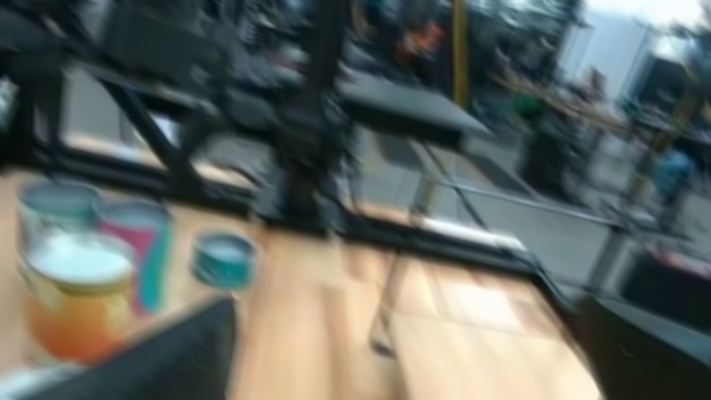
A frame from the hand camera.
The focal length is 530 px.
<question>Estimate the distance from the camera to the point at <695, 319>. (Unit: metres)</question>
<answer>Approx. 2.60 meters</answer>
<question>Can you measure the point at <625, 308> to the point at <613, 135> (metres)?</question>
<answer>Approx. 5.00 meters</answer>
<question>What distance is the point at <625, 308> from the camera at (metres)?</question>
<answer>Approx. 0.09 meters</answer>
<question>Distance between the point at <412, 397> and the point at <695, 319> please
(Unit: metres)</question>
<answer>Approx. 2.83 meters</answer>
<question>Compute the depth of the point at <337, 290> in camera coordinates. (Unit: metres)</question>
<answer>Approx. 0.60 meters</answer>
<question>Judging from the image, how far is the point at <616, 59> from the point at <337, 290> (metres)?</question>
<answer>Approx. 5.08 meters</answer>
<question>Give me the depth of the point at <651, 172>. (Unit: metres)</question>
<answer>Approx. 4.08 meters</answer>
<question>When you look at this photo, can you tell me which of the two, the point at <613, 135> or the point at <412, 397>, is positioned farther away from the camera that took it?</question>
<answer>The point at <613, 135></answer>
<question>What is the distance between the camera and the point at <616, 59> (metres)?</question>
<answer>Approx. 4.83 meters</answer>
